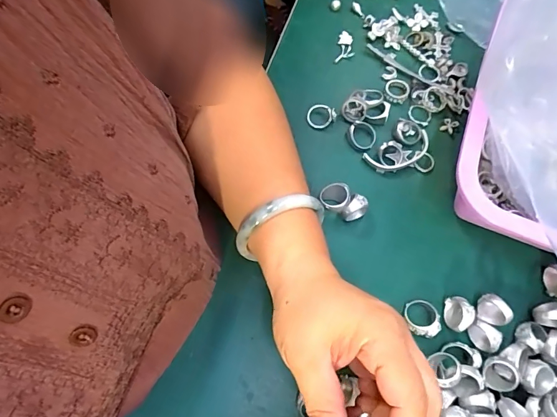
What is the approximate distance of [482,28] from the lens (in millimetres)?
403

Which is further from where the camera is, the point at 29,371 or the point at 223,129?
the point at 223,129

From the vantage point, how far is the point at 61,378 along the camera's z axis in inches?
8.07

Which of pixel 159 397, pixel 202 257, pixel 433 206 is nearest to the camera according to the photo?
pixel 202 257

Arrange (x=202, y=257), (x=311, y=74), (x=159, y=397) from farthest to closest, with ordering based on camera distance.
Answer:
1. (x=311, y=74)
2. (x=159, y=397)
3. (x=202, y=257)

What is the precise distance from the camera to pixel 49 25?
0.166 m

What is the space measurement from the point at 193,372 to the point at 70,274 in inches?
5.80

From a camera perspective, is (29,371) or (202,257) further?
(202,257)

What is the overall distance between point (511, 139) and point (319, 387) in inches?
8.41

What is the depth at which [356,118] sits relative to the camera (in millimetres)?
366

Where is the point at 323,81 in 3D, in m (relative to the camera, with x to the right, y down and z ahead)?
(0.043, -0.124, 0.382)

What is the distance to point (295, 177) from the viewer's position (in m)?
0.285

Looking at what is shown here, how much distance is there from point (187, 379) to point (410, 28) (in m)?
0.388

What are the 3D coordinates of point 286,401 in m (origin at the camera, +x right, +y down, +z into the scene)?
(0.006, 0.145, 0.296)

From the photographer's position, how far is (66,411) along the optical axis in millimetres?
207

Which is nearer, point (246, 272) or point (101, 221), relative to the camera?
point (101, 221)

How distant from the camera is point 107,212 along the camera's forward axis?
198 millimetres

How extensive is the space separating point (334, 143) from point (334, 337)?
0.199 meters

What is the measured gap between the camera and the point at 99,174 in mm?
192

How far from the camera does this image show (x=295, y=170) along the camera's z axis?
288mm

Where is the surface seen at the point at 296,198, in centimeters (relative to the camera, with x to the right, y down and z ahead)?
(1.3, -0.7, 26.9)

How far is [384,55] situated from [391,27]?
3.0 centimetres

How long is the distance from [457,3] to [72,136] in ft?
1.344
